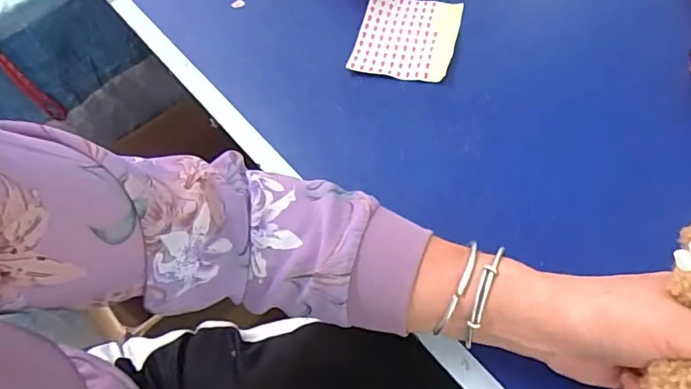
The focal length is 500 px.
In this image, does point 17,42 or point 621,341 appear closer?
point 621,341

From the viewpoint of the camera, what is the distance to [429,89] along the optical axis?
1.507 ft

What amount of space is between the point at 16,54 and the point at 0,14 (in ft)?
0.164

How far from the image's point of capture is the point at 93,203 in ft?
0.913

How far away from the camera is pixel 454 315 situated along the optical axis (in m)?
0.298

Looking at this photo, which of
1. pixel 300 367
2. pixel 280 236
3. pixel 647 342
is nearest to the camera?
pixel 647 342

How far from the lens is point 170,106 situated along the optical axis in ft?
2.796

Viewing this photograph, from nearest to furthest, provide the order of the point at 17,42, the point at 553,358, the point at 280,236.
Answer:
1. the point at 553,358
2. the point at 280,236
3. the point at 17,42

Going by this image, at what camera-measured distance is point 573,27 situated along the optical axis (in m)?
0.471

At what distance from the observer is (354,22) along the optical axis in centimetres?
51.8

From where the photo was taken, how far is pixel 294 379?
449 millimetres

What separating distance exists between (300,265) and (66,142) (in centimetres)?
14.2

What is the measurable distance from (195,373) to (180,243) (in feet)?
0.655

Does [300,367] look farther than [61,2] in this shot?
No

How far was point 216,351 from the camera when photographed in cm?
48.4

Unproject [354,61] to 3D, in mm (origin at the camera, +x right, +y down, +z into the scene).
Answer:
(12, -131, 487)

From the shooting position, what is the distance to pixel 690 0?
0.479m

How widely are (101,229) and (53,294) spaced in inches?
1.51

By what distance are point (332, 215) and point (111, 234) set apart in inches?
4.77

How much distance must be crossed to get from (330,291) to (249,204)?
0.257 ft

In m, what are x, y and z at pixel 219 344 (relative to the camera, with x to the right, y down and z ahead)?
(-0.108, 0.135, 0.494)

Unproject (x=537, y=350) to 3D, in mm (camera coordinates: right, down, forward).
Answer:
(113, 91, 282)

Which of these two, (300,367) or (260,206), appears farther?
(300,367)
